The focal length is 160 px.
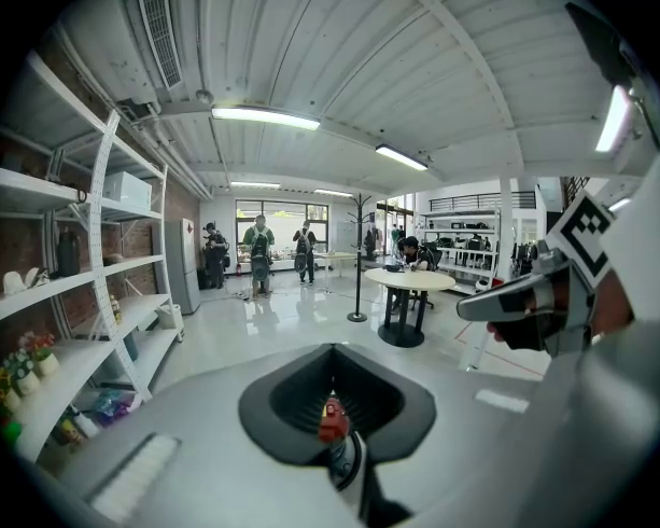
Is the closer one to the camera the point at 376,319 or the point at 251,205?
the point at 376,319

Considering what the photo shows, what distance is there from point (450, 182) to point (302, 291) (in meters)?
4.373

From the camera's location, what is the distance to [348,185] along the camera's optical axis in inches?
162.39

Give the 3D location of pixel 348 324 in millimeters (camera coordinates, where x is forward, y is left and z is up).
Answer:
(1969, -230, -769)

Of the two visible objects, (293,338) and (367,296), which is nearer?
(293,338)

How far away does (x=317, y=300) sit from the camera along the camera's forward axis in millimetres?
2857

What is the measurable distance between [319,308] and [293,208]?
13.297ft

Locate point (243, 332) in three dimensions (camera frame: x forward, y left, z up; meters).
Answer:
(1.713, 1.021, -0.799)

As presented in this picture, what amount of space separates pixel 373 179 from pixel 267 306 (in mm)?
3954

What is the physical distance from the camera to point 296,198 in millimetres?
5286

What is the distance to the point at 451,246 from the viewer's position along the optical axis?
10.229 feet

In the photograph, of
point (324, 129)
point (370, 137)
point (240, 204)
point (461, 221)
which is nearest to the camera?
point (324, 129)

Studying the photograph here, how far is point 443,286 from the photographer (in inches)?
47.45

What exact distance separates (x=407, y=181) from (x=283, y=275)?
446.1 centimetres

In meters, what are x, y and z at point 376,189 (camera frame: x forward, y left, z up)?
(4.496, -1.347, 2.212)

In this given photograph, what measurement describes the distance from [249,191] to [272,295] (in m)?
3.642

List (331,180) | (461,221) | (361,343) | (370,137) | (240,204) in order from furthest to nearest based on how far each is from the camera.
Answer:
(240,204) > (331,180) > (461,221) > (370,137) > (361,343)

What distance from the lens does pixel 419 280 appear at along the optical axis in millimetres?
1385

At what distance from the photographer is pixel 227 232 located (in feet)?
15.036

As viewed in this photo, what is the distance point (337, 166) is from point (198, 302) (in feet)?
12.536

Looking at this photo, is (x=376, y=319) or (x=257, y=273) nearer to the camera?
(x=376, y=319)

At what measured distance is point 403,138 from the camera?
2139 millimetres

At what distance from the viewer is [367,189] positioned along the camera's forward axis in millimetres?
4381
